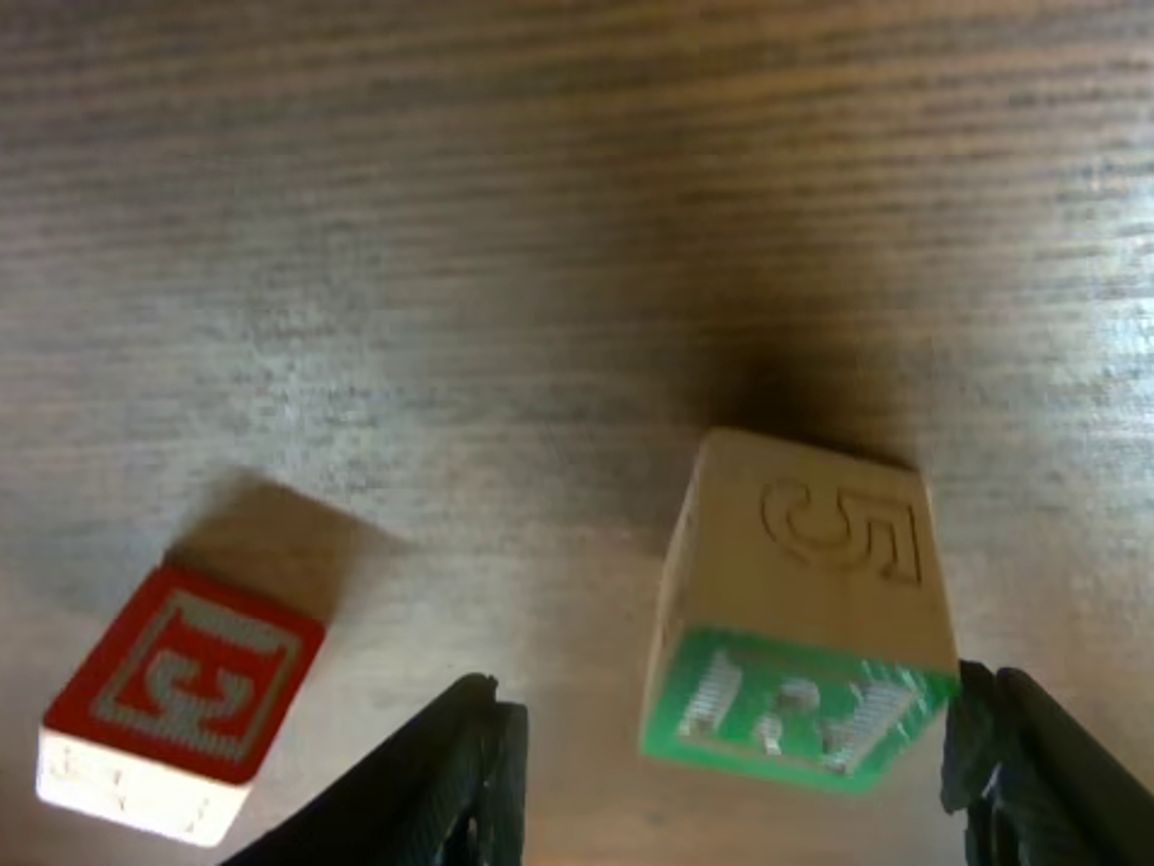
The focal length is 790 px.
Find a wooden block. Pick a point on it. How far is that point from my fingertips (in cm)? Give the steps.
Where the fingertips would meet: pixel (690, 720), depth ≈ 9.5 cm
Wooden block: pixel (170, 709), depth ≈ 11.9 cm
Ahead = object depth − fingertip depth = 11.9 − 9.5 = 2.4 cm
Right of the fingertips ≈ -8.0 cm
Down from the fingertips ≈ 0.8 cm
Straight-line distance = √(ahead² + right² + down²) = √(2.4² + (-8.0)² + 0.8²) = 8.4 cm
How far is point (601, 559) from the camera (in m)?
0.121
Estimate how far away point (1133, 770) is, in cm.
14.9
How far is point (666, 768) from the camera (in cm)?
16.4
